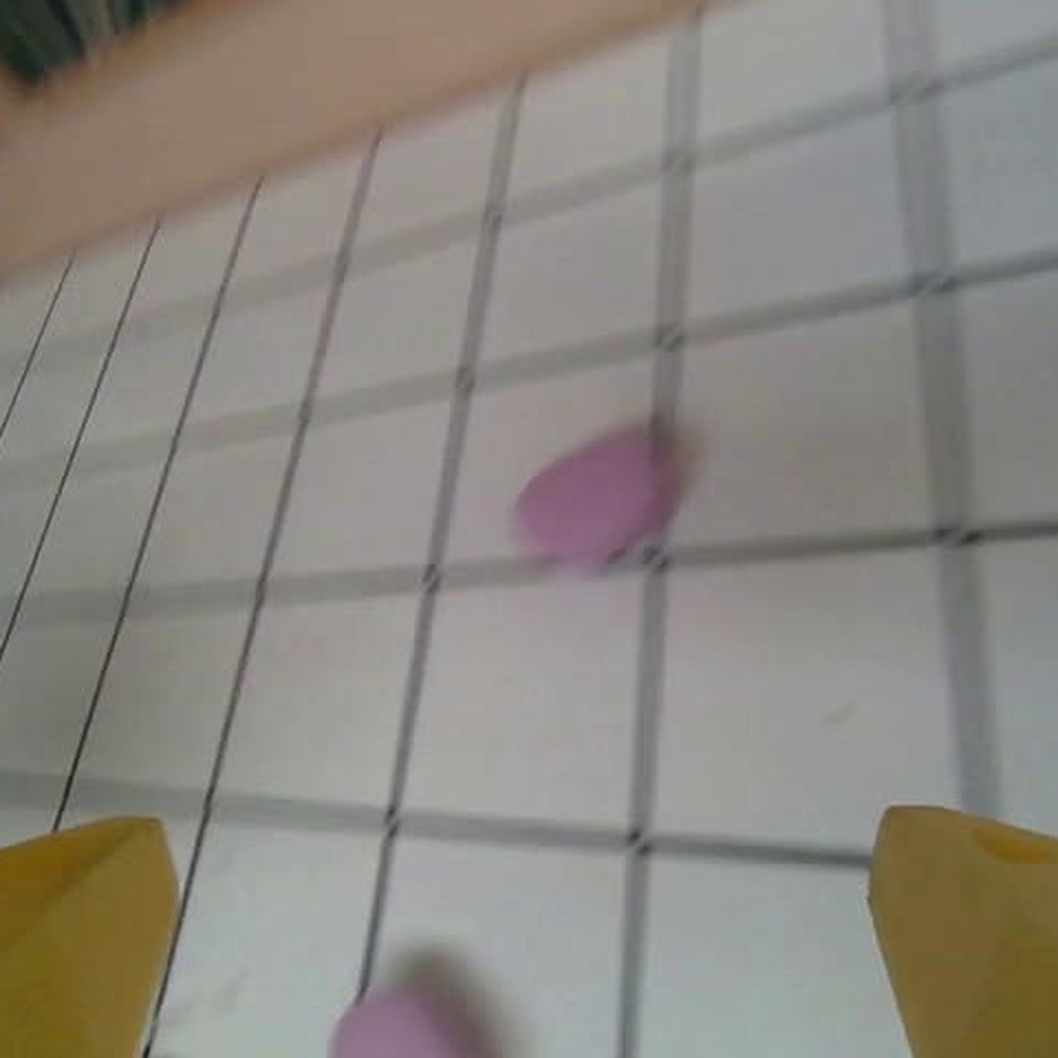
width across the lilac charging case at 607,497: 4.4 cm
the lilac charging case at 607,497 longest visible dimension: 6.5 cm
